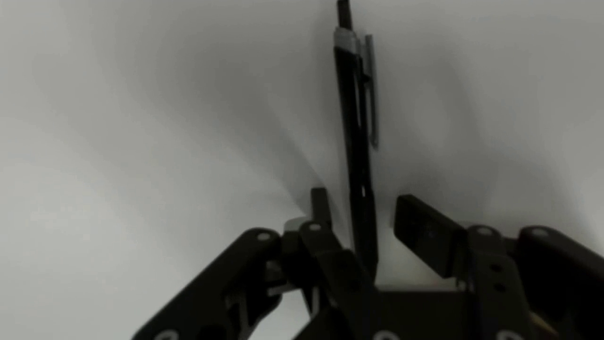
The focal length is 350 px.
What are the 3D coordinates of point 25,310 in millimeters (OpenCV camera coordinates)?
(-201, 100, 251)

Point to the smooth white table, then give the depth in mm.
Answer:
[142, 165], 182 mm

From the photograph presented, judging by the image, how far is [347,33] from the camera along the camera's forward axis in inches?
5.27

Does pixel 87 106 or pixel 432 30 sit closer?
pixel 432 30

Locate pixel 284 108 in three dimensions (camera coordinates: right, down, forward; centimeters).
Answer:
(-0.9, -2.9, 15.8)

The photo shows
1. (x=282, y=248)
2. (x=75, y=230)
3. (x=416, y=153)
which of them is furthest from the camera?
(x=75, y=230)

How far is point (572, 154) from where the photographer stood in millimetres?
149

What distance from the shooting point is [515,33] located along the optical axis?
5.20 inches

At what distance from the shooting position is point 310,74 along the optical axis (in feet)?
0.49

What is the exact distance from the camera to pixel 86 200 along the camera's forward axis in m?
0.20

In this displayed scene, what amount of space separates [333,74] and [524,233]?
9.3cm

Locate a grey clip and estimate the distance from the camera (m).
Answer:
(372,99), 0.148 m

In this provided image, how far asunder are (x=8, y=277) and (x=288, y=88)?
0.785ft

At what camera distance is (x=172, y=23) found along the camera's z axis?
0.15m

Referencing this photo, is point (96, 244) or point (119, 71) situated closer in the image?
point (119, 71)

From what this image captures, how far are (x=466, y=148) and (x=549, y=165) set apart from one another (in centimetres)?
3.6

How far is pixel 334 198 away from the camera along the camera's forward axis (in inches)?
6.85

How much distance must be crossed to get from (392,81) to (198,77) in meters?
0.09

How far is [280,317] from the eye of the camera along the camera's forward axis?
215 mm
